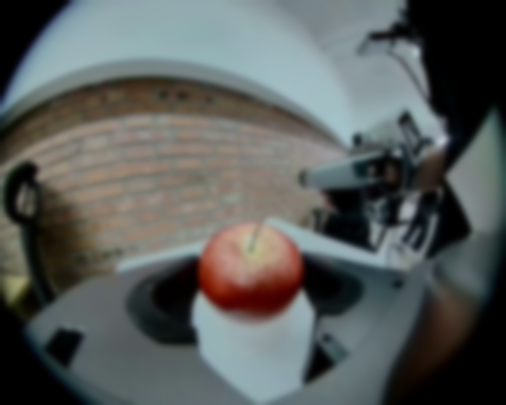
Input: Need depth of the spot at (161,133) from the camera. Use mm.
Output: 331
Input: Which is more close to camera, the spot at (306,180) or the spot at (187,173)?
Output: spot at (306,180)
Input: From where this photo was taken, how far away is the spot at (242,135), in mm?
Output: 528
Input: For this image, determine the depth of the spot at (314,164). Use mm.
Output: 991
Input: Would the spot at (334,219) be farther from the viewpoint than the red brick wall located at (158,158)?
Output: yes
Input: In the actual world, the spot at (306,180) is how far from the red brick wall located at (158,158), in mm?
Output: 466
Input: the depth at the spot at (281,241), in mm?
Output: 74
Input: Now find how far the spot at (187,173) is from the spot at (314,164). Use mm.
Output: 1015
